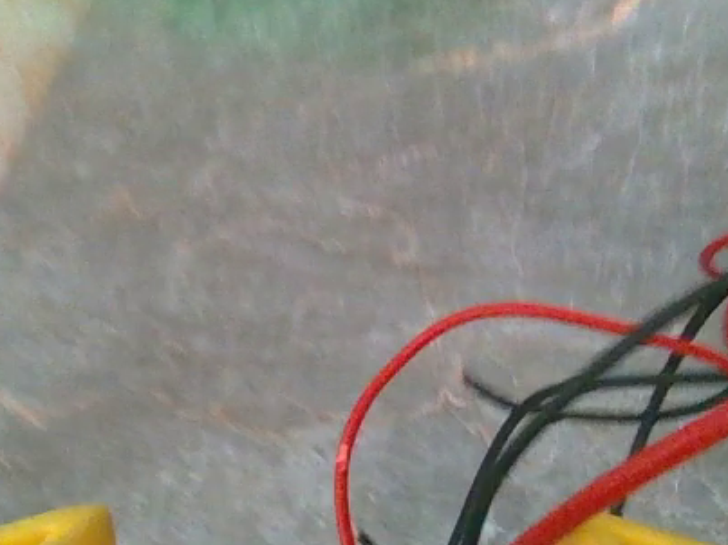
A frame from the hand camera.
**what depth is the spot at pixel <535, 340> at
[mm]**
274

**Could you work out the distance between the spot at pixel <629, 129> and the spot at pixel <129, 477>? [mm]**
292

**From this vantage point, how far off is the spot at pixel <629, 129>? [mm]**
283

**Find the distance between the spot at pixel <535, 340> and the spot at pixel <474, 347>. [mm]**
25

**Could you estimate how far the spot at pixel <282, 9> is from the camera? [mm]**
427

